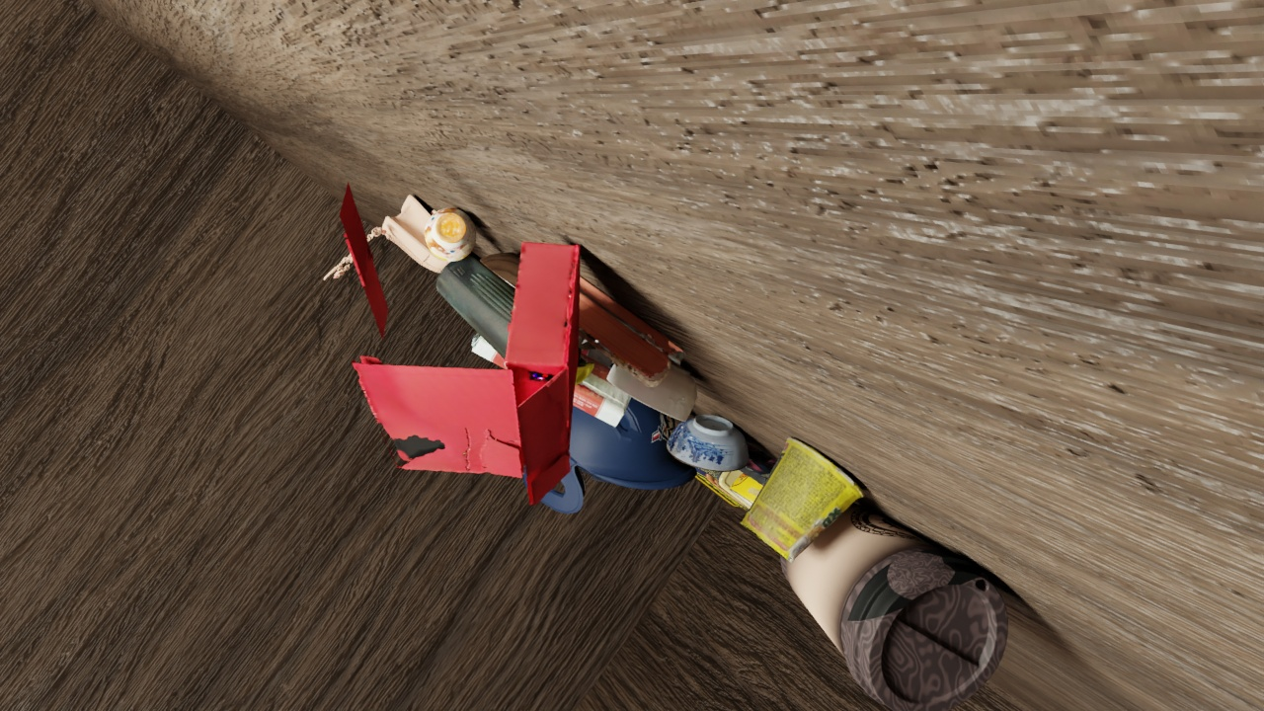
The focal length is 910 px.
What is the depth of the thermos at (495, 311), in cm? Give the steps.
Edges: (460, 260), (577, 382)
Physical size across the line of sight: about 21.8 cm
Size in the image = sqrt((577 - 460)^2 + (382 - 260)^2) = 169 px
Distance from the camera = focal length * physical size / size in the image = 910 * 21.8 / 169 = 117.4 cm
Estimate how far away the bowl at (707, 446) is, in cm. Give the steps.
Edges: (666, 446), (747, 446)
Physical size across the line of sight: about 10.8 cm
Size in the image = 747 - 666 = 81 px
Distance from the camera = focal length * physical size / size in the image = 910 * 10.8 / 81 = 121.3 cm
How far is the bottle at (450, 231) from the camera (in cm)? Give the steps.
Edges: (449, 207), (449, 262)
Physical size across the line of sight: about 6.6 cm
Size in the image = 262 - 207 = 55 px
Distance from the camera = focal length * physical size / size in the image = 910 * 6.6 / 55 = 109.2 cm
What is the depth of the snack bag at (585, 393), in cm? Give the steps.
Edges: (475, 334), (624, 413)
Physical size across the line of sight: about 22.9 cm
Size in the image = sqrt((624 - 475)^2 + (413 - 334)^2) = 169 px
Distance from the camera = focal length * physical size / size in the image = 910 * 22.9 / 169 = 123.3 cm
